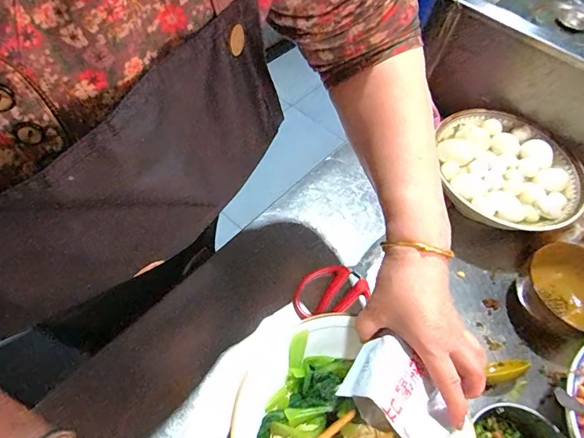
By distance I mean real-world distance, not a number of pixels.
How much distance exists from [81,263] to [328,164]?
45.4 cm

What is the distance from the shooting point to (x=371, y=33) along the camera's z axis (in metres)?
0.314

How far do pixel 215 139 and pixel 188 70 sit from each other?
4.9 centimetres

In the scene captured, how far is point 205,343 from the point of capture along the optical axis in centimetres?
51.2

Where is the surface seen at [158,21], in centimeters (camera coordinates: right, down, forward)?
(-6.4, -9.4, 19.3)

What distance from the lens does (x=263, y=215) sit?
586 mm

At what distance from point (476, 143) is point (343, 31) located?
387mm

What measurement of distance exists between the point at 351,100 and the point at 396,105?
4.1cm

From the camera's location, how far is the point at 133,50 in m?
0.185

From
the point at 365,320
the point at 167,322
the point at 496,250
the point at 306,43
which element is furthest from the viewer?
the point at 496,250

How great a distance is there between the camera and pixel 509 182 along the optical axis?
22.70 inches

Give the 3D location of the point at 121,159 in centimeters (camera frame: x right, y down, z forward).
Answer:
(-8.5, -2.9, 19.7)

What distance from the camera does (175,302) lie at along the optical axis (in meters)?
0.530

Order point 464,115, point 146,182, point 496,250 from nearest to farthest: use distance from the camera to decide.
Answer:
point 146,182 < point 496,250 < point 464,115

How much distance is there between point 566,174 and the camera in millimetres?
589

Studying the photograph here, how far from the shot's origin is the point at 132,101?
7.51 inches

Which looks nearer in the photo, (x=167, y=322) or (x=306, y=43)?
(x=306, y=43)

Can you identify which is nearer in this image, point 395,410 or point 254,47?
point 254,47

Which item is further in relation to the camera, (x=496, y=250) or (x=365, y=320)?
(x=496, y=250)

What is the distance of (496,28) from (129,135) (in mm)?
565

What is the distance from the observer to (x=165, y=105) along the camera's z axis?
0.208 metres

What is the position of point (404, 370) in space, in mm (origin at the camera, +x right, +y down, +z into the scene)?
(93, 128, 344)

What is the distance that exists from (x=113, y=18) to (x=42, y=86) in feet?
0.143
